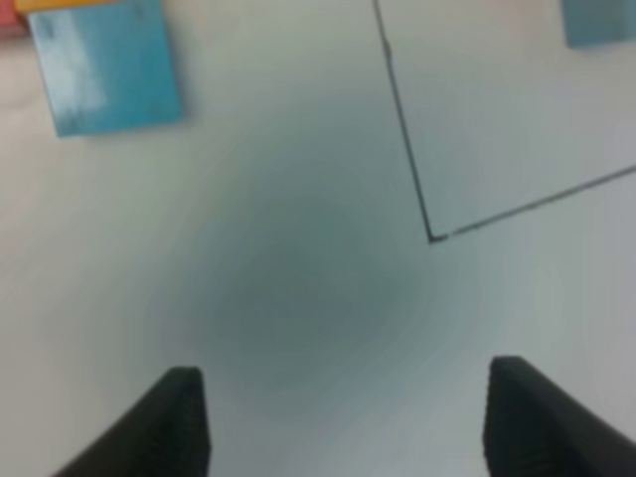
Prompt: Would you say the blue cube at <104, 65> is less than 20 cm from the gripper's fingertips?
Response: Yes

